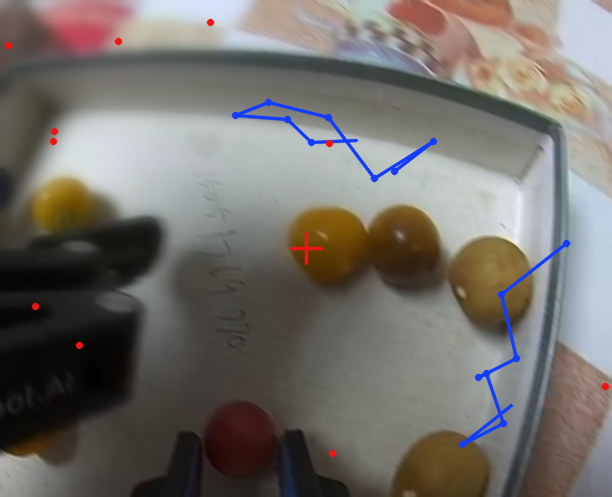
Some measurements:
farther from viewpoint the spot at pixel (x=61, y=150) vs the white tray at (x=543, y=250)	The spot at pixel (x=61, y=150)
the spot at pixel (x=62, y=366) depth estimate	5.8 centimeters
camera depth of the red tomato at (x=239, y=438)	10.7 centimeters
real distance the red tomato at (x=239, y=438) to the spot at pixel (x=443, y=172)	10.9 centimeters
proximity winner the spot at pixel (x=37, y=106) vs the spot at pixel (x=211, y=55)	The spot at pixel (x=211, y=55)
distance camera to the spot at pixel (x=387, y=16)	17.6 centimeters
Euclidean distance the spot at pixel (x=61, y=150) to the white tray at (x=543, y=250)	18.6 centimeters
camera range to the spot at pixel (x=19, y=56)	33.6 centimeters
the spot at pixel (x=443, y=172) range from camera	14.7 centimeters
